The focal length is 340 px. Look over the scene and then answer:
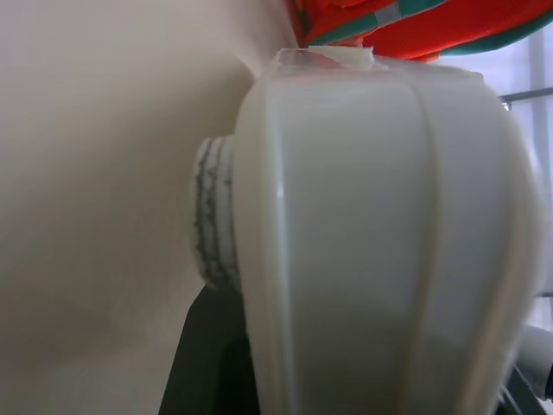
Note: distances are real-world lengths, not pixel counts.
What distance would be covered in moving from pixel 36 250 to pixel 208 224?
3.7 cm

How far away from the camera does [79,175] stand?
82 mm

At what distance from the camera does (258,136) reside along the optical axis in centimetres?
6.1

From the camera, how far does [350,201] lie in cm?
5.7

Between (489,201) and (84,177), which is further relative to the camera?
(84,177)

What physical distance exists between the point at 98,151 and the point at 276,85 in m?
0.05

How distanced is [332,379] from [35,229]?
0.214 ft

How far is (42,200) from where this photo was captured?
0.235 feet

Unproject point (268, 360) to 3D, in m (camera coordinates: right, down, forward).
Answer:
(-0.001, 0.026, 0.058)

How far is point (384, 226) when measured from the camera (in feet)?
0.19

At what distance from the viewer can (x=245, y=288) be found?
60 mm

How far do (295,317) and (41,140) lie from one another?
6.6 centimetres

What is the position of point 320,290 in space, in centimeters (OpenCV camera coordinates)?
(0.7, 1.4, 5.6)

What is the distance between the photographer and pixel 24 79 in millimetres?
76

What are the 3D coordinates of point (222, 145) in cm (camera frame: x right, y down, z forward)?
(-1.1, -1.2, 6.7)

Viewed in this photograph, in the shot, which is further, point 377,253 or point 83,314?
point 83,314

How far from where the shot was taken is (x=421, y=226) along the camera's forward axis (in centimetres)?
5.7

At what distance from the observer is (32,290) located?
2.65 inches

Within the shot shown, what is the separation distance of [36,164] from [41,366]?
0.136 feet

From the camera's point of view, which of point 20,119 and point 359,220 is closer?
point 359,220
